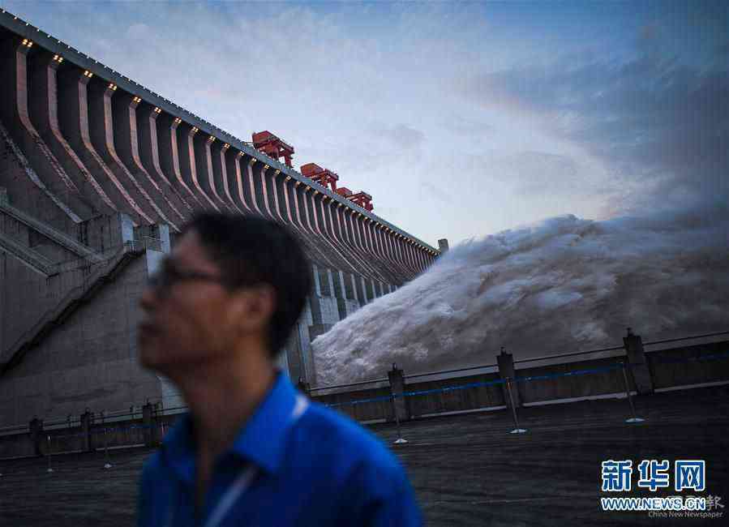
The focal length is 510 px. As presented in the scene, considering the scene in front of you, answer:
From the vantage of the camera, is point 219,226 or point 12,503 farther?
point 12,503

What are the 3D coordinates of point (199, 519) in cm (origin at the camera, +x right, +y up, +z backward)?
(-37, -57, -113)

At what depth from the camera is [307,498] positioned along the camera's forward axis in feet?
3.34

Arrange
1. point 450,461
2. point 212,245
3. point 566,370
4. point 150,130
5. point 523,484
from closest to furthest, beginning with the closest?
point 212,245 → point 523,484 → point 450,461 → point 566,370 → point 150,130

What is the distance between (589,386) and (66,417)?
20.6m

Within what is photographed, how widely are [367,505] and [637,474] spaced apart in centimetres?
692

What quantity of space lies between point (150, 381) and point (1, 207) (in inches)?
454

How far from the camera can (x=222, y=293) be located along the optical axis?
1.17 meters

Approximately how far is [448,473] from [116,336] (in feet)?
57.7

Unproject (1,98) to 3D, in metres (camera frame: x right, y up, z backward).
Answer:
(-22.74, 10.33, -31.88)

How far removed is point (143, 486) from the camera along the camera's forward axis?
1.38 m

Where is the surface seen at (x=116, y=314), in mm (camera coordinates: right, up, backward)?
(-10360, -2150, -21266)

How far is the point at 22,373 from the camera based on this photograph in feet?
73.9

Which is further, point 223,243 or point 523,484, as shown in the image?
point 523,484

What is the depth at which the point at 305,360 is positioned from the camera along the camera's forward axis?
1152 inches

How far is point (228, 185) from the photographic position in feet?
155

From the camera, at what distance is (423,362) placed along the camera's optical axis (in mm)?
28391

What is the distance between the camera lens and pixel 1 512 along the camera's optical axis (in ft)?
29.7

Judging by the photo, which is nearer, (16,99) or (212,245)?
(212,245)

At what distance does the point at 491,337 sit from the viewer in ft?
89.4

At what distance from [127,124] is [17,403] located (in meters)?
22.8

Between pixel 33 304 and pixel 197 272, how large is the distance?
84.8 ft

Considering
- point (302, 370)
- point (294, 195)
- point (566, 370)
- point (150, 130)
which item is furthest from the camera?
point (294, 195)
